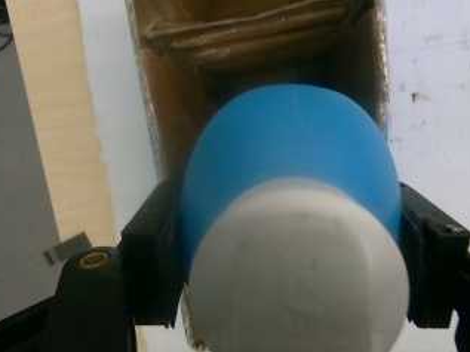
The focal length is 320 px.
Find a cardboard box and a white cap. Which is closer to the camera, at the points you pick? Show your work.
Cardboard box: pixel (224, 45), depth ≈ 19.1 cm
White cap: pixel (298, 284), depth ≈ 5.6 cm
Comparison: 5.6 < 19.1
Answer: white cap
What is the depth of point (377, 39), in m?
0.127
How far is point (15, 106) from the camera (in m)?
1.072
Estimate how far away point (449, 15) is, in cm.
27.2
